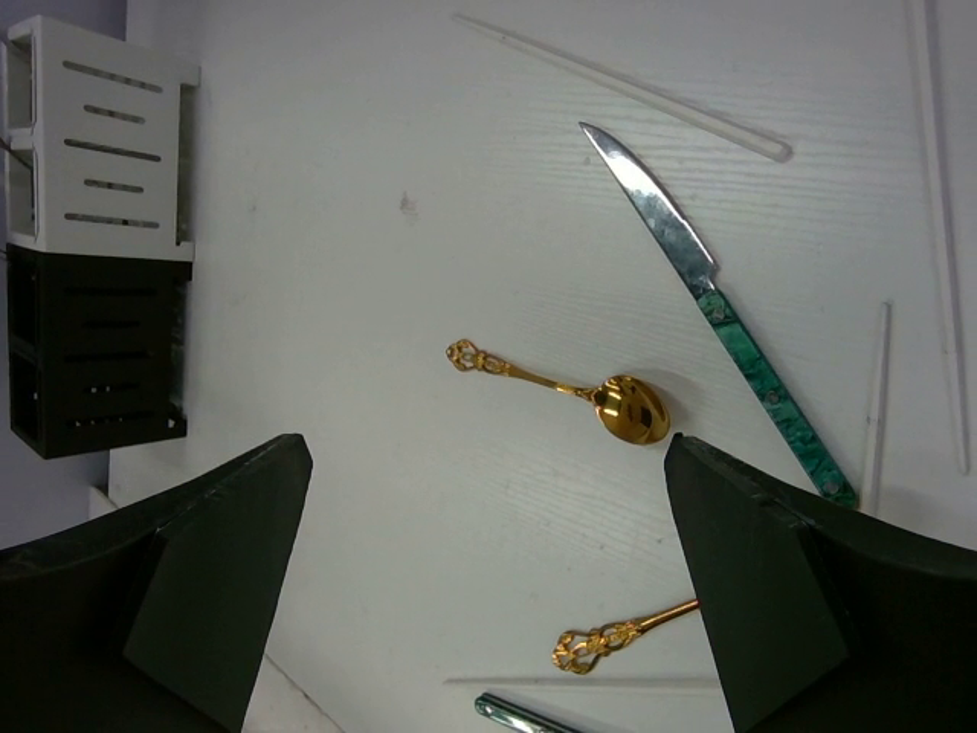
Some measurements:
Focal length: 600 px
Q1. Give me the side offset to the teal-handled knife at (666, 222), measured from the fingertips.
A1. Close to 9.3 cm to the right.

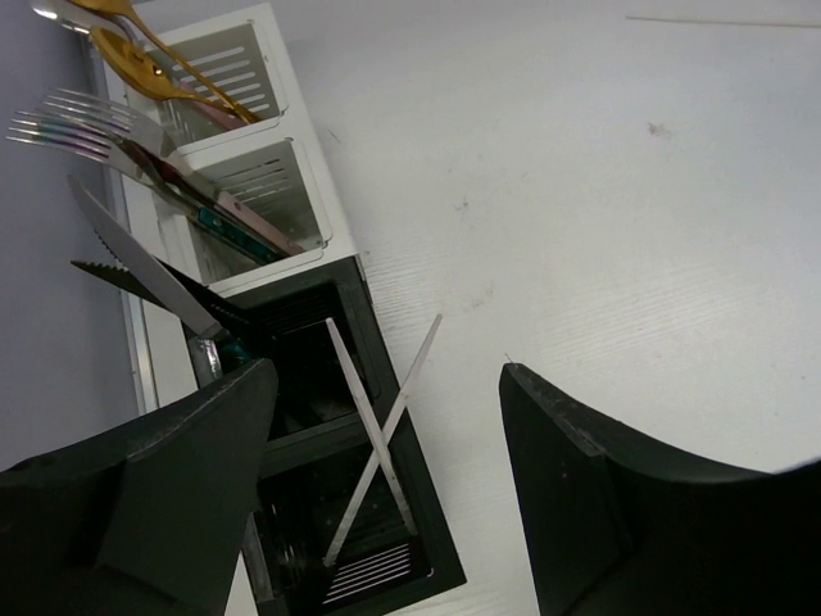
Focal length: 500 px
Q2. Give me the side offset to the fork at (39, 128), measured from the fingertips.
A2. Close to 18.1 cm to the left.

